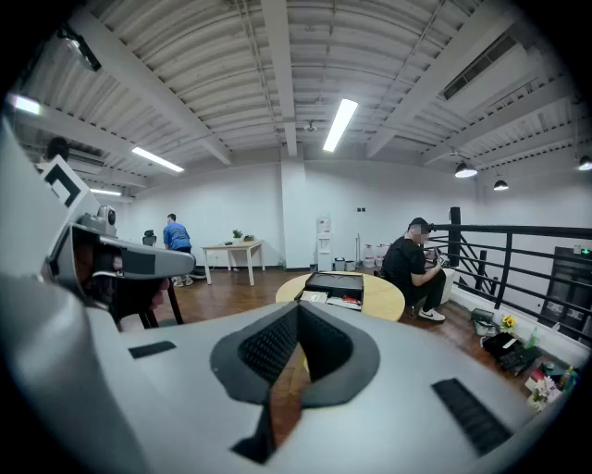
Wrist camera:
**Estimate the camera's range to point x=179, y=202.
(A) 2.0 m
(B) 3.2 m**
(B) 3.2 m

**How far from the camera would you say point x=183, y=195 is?
(A) 3.2 m
(B) 6.1 m**
(A) 3.2 m

**the depth at point x=207, y=167?
(A) 2.1 m
(B) 3.1 m**
(B) 3.1 m

**Distance from camera to point x=265, y=267: does it exceed 4 m?
(A) Yes
(B) No**
(B) No

**How far back from the lens is point x=183, y=185?
(A) 13.8 m
(B) 6.6 m
(C) 3.2 m**
(C) 3.2 m

